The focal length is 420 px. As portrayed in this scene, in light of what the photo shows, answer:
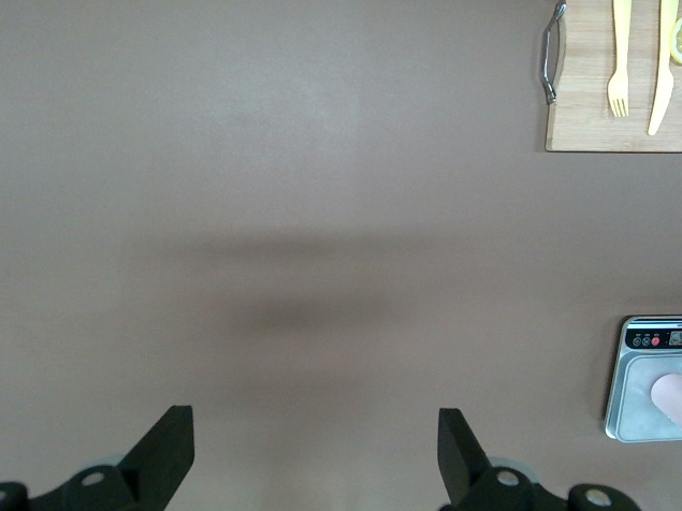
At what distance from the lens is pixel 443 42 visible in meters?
0.518

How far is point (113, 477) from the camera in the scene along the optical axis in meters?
0.104

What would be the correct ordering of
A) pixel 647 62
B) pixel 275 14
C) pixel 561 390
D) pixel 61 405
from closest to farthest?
pixel 275 14 → pixel 647 62 → pixel 61 405 → pixel 561 390

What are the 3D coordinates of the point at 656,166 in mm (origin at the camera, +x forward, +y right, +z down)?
(572, 439, -123)

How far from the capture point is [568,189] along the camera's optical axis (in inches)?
22.42

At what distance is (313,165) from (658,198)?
48.9cm

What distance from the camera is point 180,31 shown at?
0.494 metres

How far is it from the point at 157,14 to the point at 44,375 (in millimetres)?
496

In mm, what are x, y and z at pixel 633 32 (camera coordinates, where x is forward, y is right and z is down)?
(525, 371, -283)

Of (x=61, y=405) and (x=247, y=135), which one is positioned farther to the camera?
(x=61, y=405)

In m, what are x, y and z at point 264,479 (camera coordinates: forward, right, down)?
(0.632, -0.117, 0.344)

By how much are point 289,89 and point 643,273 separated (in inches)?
22.33

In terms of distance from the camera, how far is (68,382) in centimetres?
57.6

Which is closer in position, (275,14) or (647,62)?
(275,14)

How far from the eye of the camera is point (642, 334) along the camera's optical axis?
1.980 feet

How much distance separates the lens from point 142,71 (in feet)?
1.640

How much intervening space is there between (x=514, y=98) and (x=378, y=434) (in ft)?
1.688

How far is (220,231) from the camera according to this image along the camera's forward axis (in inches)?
21.53

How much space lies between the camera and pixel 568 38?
523 millimetres

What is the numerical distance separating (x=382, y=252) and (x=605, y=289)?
0.339 meters

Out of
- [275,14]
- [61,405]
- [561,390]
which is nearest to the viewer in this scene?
[275,14]

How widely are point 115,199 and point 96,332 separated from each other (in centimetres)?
18.6

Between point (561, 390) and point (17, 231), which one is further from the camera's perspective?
point (561, 390)
